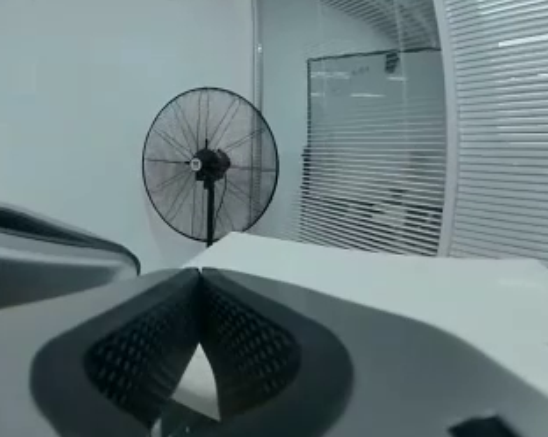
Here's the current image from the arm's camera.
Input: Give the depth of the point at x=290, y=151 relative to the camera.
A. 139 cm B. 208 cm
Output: A
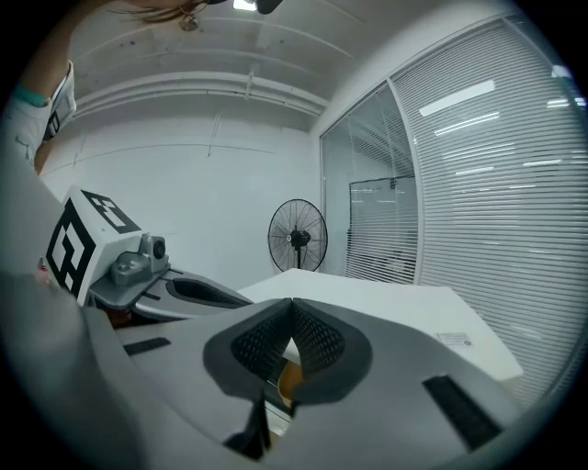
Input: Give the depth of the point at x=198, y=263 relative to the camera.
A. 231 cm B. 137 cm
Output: B
